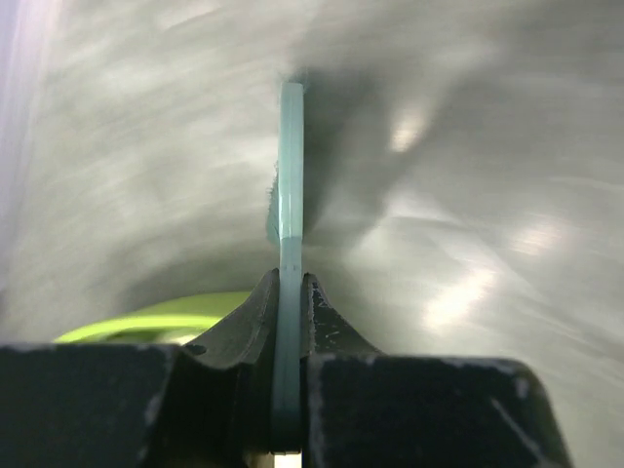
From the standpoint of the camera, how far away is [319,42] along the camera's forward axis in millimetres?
222

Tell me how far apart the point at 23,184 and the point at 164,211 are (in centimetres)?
17.4

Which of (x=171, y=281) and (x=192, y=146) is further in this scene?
(x=171, y=281)

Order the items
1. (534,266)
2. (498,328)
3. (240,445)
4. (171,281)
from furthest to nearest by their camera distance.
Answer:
(171,281) → (498,328) → (534,266) → (240,445)

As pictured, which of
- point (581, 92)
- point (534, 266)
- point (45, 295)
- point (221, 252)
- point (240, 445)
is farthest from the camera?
point (45, 295)

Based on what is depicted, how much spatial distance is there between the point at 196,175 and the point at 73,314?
0.853 feet

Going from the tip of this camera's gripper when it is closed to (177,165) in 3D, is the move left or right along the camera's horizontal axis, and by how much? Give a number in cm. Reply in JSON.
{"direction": "left", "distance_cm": 9.6}

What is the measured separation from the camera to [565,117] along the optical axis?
191 mm

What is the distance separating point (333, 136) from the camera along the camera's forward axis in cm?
24.0

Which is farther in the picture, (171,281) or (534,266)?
(171,281)

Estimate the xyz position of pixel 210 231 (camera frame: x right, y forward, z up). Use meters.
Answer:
(-0.080, 0.306, 0.004)

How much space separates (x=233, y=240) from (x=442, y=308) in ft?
0.53

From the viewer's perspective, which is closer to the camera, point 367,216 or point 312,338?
point 312,338

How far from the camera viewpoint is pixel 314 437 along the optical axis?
3.1 centimetres

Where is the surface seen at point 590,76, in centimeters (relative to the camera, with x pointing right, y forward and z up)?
(13.4, 18.1, 7.7)

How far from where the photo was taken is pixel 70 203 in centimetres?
35.7

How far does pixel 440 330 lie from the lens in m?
0.26

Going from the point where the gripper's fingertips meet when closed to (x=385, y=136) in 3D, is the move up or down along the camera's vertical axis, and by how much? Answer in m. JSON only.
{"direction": "up", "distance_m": 0.078}

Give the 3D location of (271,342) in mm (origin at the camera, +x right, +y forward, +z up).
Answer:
(-8, 80, -22)

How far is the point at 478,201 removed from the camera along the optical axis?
0.22 metres

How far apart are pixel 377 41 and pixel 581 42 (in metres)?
0.10

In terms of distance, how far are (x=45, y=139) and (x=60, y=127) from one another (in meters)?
0.03

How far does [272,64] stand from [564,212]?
0.624 ft

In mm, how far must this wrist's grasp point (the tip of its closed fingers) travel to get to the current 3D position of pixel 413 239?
120

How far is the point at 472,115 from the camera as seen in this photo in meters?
0.21

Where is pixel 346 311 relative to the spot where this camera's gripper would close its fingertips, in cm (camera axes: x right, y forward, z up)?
(3.3, 13.6, -3.8)

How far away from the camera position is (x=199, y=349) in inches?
2.86
